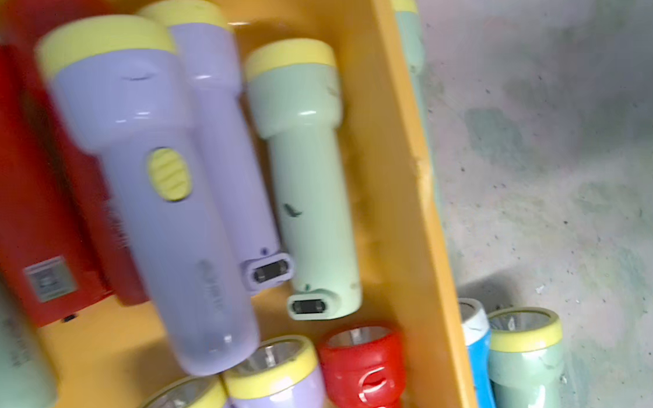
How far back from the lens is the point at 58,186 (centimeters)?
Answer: about 17.9 centimeters
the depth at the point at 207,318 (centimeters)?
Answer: about 14.8 centimeters
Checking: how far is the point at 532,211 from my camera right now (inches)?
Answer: about 10.0 inches
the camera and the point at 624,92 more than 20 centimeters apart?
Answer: yes
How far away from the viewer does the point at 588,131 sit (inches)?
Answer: about 10.4 inches
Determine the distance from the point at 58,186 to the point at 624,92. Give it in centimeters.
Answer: about 33.7 centimeters
